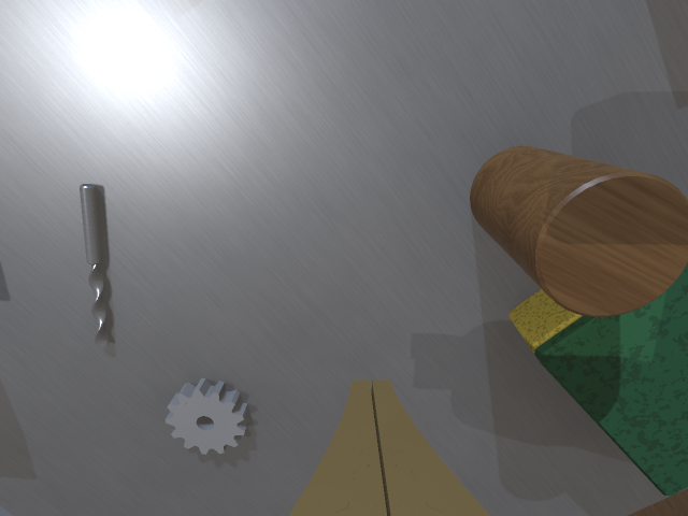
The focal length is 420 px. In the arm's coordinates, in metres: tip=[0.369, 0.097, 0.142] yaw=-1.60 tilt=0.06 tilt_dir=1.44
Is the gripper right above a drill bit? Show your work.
Drill bit: at (94, 257)
Spot straight below the gripper: (369, 330)
Gap right in the picture ≈ -0.113 m
Gap up in the picture ≈ 0.034 m
Picture right, in the arm's axes = (cos(yaw), sin(yaw)) = (cos(-1.60), sin(-1.60)) = (-0.029, -1.000)
Picture up, in the arm's axes = (-sin(yaw), cos(yaw)) = (1.000, -0.029)
Move = gap right × picture right + gap up × picture up = -0.113 × (-0.029, -1.000) + 0.034 × (1.000, -0.029) = (0.037, 0.112) m
New position = tip + move = (0.369, 0.097) + (0.037, 0.112) = (0.406, 0.209) m
Length of the move = √(0.037² + 0.112²) = 0.118 m
Lined up (within 0.02 m)? 0.118 ≥ 0.02, so no
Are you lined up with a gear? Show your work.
Gear: at (213, 406)
Spot straight below the gripper: (369, 330)
Gap right in the picture ≈ -0.070 m
Gap up in the picture ≈ -0.037 m
Picture right, in the arm's axes = (cos(yaw), sin(yaw)) = (cos(-1.60), sin(-1.60)) = (-0.029, -1.000)
Picture up, in the arm's axes = (-sin(yaw), cos(yaw)) = (1.000, -0.029)
Move = gap right × picture right + gap up × picture up = -0.070 × (-0.029, -1.000) + (-0.037) × (1.000, -0.029) = (-0.035, 0.071) m
New position = tip + move = (0.369, 0.097) + (-0.035, 0.071) = (0.334, 0.168) m
Length of the move = √((-0.035)² + 0.071²) = 0.079 m
Lined up (within 0.02 m)? 0.079 ≥ 0.02, so no
